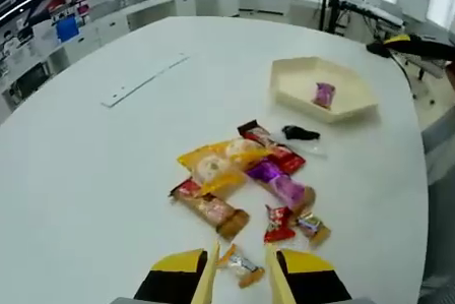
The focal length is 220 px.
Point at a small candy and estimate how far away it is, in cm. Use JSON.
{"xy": [278, 231], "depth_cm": 19.6}
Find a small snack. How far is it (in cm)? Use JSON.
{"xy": [249, 274], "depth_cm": 17.1}
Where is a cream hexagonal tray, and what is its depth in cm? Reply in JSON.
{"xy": [297, 75], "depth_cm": 41.4}
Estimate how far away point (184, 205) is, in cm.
23.0
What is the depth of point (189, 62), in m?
0.486
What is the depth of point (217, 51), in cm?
52.9
